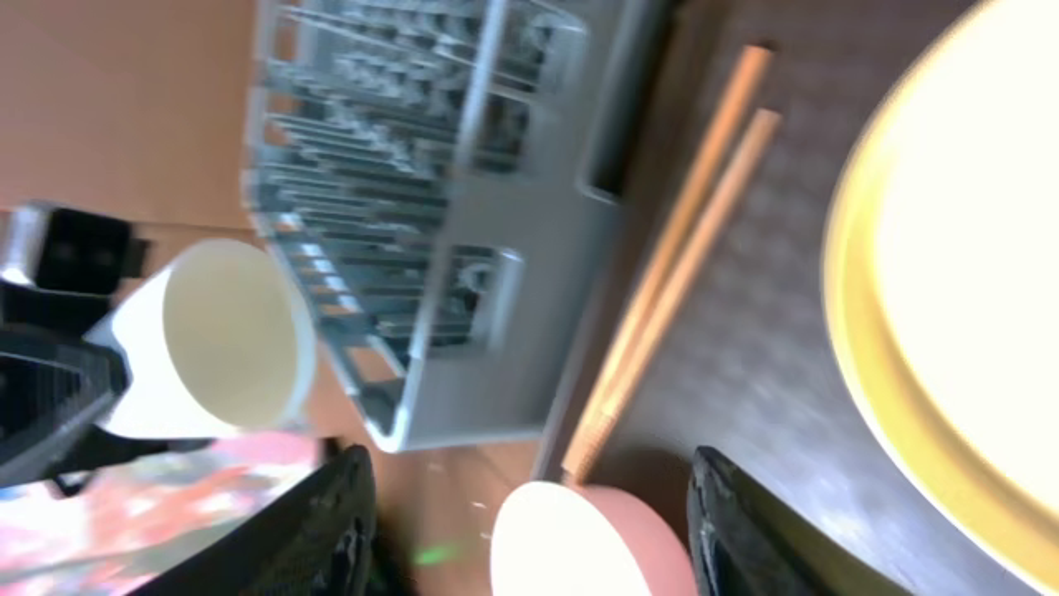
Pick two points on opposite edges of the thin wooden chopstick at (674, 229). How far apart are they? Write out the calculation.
Physical span ≈ 23.9 cm
Endpoints: (564, 465), (760, 47)
Span in the image = √((760 - 564)² + (465 - 47)²) = 462 px
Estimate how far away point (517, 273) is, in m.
0.277
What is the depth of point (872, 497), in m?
0.193
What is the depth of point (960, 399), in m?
0.170
